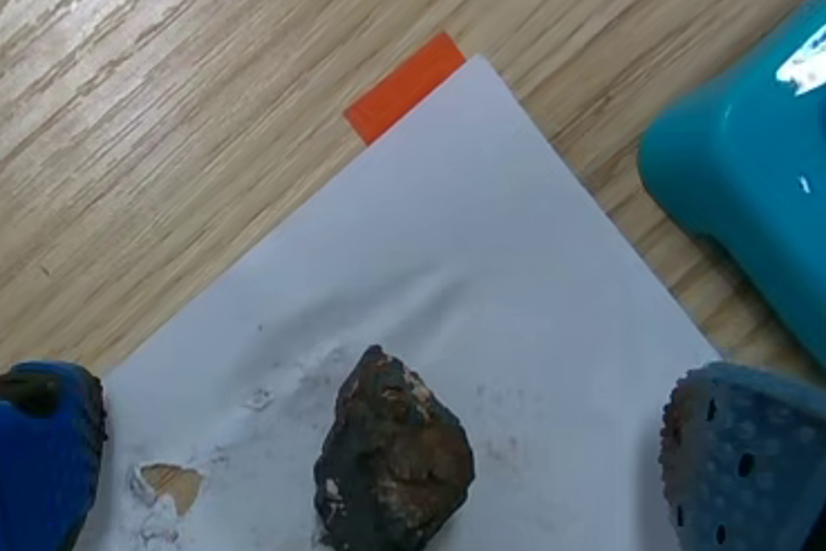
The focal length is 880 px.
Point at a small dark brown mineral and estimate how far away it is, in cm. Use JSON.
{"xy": [395, 471], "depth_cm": 10.4}
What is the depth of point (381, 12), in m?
0.125
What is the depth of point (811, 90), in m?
0.116
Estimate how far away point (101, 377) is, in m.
0.121
